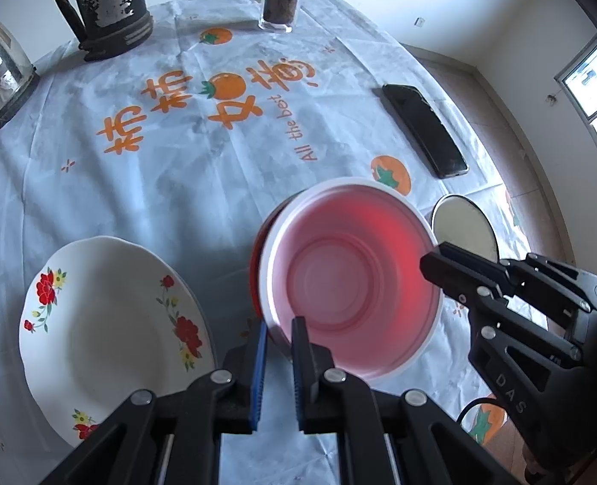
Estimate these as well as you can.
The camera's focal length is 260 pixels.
What is the distance between the camera and the point at (69, 158)?
1: 0.207 metres
2: 0.111 metres
-> 1
What is the distance between the camera and the point at (335, 60)?
1: 0.508 metres
2: 0.333 metres
3: 0.219 metres
4: 0.143 metres
-> 2
What is the distance between the camera and the point at (256, 231)?
1: 0.227 metres
2: 0.934 metres
3: 1.898 metres
4: 0.460 metres
-> 1
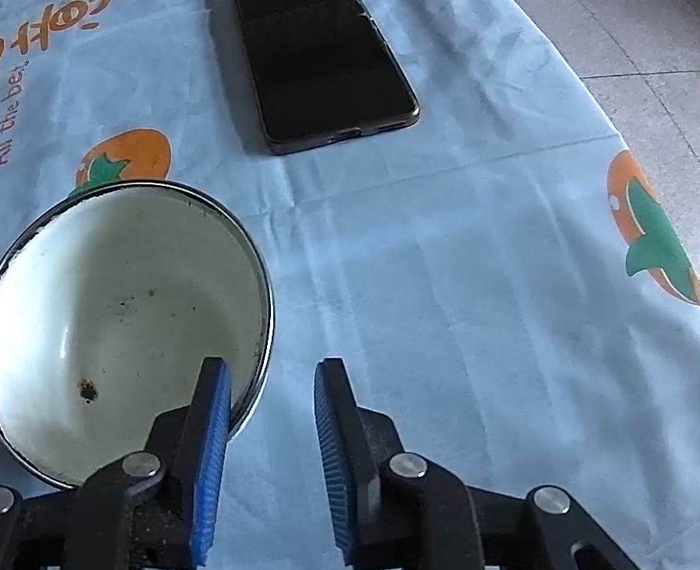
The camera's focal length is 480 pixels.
What is the distance between the camera and the point at (402, 288)?
1: 0.309 metres
2: 0.190 metres
3: 0.071 metres
4: 0.116 metres
-> 2
What is the distance between the camera and the point at (405, 93)?
1: 0.402 metres
2: 0.223 metres
-> 2
What is the distance between the camera and the point at (604, 241)?
1: 0.118 metres
2: 0.072 metres
3: 0.194 metres
-> 3
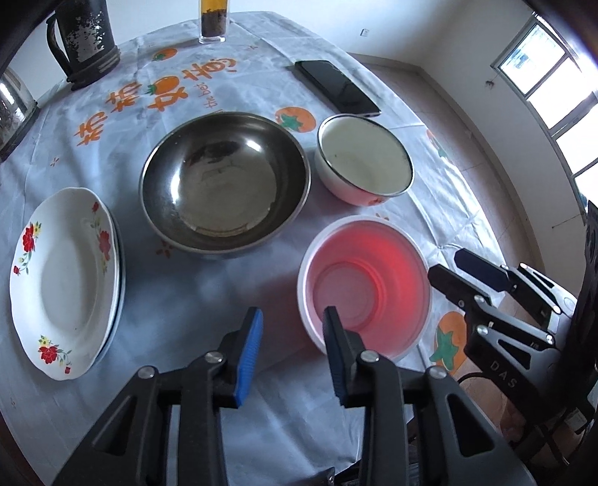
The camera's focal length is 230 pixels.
What is the distance between the camera and the point at (433, 359)?
1: 0.207 metres
2: 0.679 metres
3: 0.114 metres
4: 0.375 metres
-> 1
What is the distance between the camera and the point at (199, 297)?
1: 0.104 metres
2: 0.178 metres
-> 2
What is the distance between the camera and the point at (384, 358)?
1: 0.072 metres
2: 0.123 metres
-> 1
